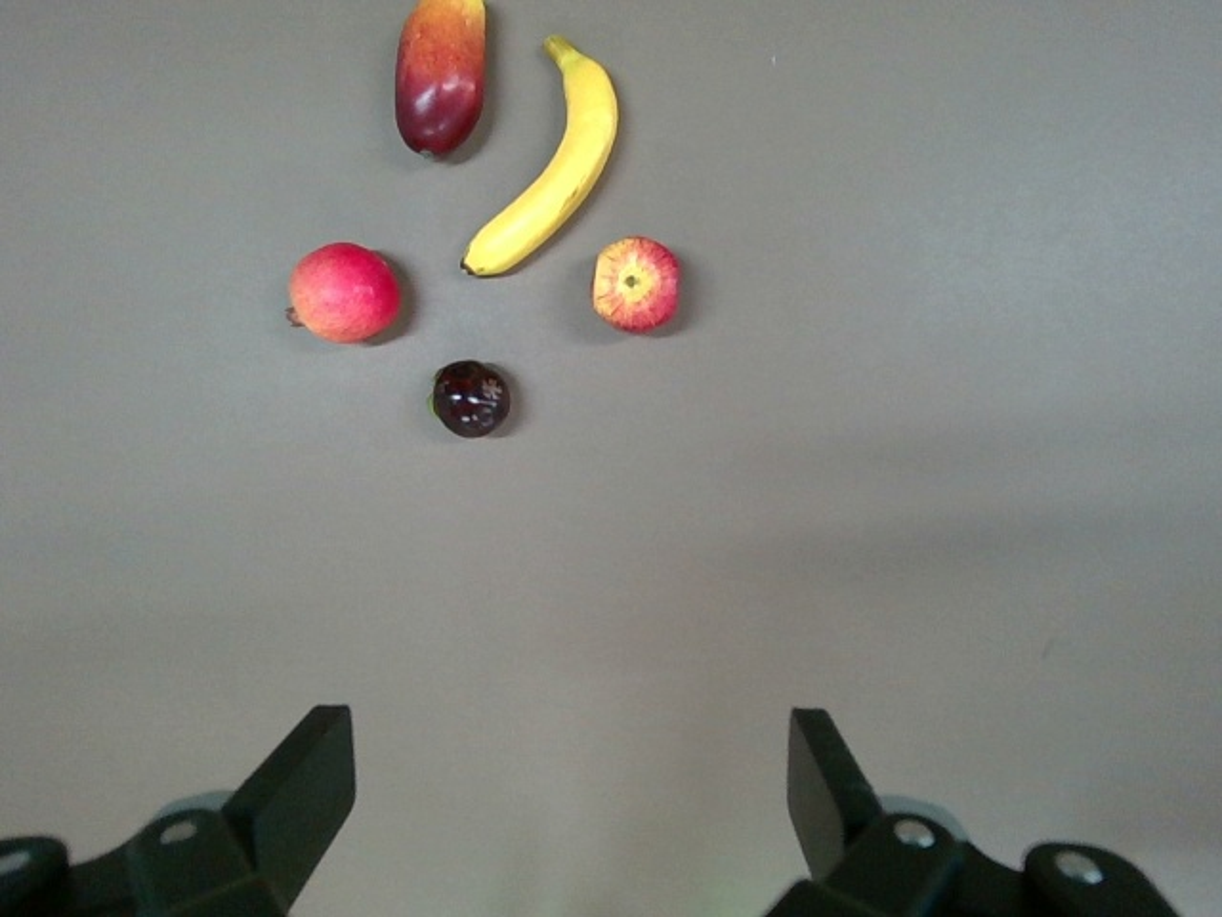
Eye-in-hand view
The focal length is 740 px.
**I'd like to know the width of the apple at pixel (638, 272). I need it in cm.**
About 6.1 centimetres

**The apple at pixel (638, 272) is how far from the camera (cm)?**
About 53.5 centimetres

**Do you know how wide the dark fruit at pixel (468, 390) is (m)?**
About 0.058 metres

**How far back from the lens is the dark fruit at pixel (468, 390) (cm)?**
About 56.5 centimetres

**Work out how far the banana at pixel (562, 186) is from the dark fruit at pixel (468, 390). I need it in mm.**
About 169 millimetres

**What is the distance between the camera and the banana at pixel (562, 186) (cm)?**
About 55.3 centimetres

